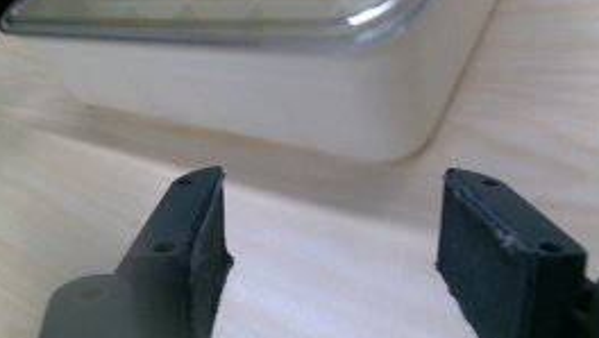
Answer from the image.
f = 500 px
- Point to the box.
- (298,73)
